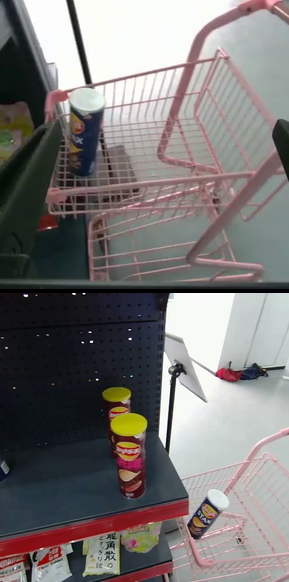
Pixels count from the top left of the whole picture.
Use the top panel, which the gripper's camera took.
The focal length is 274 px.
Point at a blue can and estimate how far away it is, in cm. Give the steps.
Position in the image: (84, 131)
Endpoints: (71, 132), (100, 132)
Size in the image = 100 - 71 = 29 px
Real size ≈ 5.5 cm
Depth = focal length * real size / size in the image = 274 * 5.5 / 29 = 52.0 cm
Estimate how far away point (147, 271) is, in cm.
104.0
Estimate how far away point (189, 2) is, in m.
2.846
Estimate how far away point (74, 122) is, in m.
0.518
